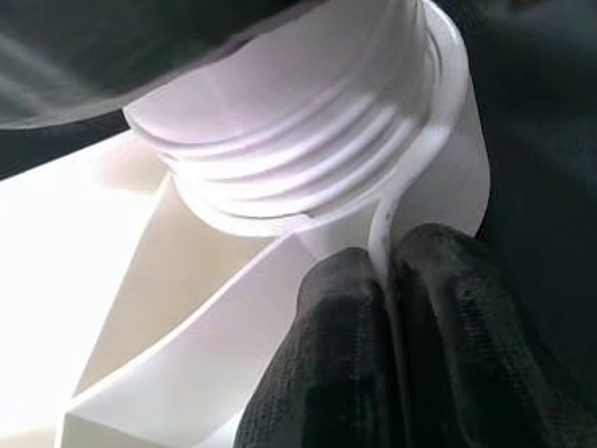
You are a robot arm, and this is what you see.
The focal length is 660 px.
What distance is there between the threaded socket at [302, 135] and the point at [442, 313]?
roughly 3.2 cm
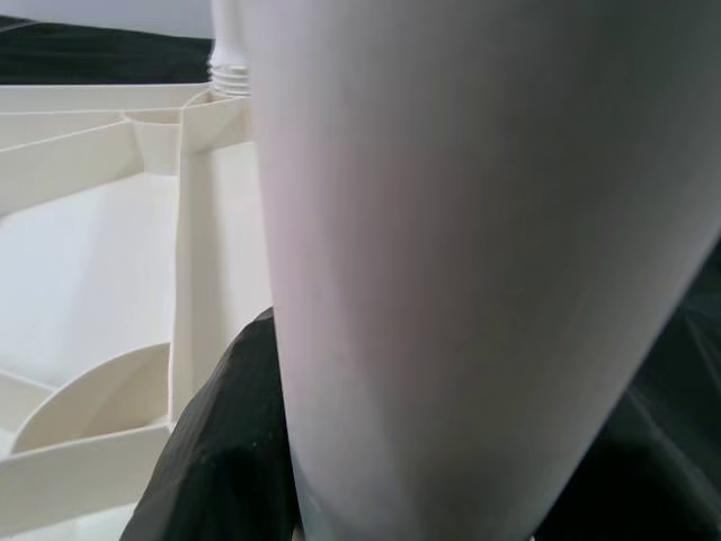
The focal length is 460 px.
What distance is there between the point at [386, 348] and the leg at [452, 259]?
roughly 1.4 cm
